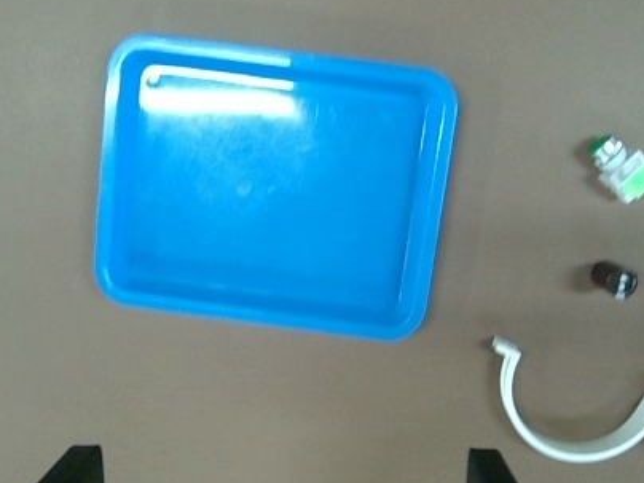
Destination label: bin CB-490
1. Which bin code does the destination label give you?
The destination label gives bin code CB-490.
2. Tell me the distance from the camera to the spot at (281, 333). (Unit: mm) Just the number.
646
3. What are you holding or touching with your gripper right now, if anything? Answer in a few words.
Nothing that I can see.
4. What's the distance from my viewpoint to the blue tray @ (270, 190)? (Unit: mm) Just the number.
623
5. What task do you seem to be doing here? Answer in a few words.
Possibly sorting or picking up small parts.
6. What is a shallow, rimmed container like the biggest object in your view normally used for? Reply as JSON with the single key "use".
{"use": "holding or carrying small items"}
